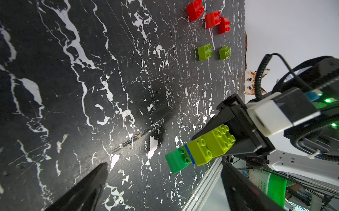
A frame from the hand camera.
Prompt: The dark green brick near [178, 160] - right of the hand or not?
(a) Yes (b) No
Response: a

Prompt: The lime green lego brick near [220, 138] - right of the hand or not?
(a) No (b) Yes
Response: b

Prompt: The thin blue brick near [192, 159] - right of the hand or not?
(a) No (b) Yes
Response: b

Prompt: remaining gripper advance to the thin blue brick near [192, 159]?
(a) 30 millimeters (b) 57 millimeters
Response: b

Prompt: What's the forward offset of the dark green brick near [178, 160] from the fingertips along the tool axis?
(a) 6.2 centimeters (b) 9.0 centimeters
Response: a

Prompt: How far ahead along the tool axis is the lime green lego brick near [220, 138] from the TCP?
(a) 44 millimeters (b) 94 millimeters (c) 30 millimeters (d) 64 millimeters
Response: d

